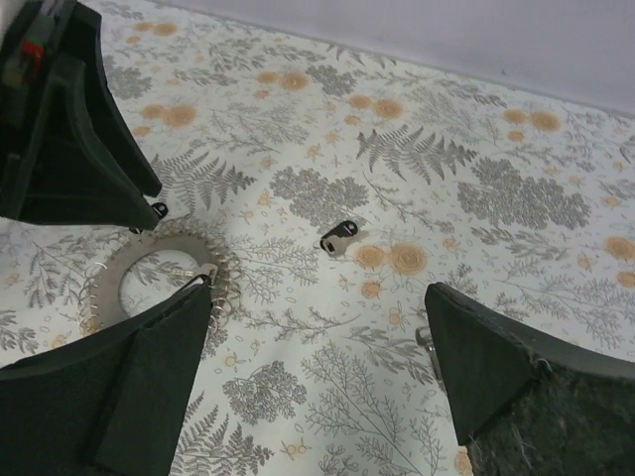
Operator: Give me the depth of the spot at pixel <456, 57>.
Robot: About 58.8 centimeters
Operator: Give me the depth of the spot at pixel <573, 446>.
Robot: About 6.5 centimeters
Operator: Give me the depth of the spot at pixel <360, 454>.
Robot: About 32.6 centimeters
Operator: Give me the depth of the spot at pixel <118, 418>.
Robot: About 8.3 centimeters
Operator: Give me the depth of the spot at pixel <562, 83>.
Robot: About 56.1 centimeters
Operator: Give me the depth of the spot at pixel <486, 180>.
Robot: About 47.8 centimeters
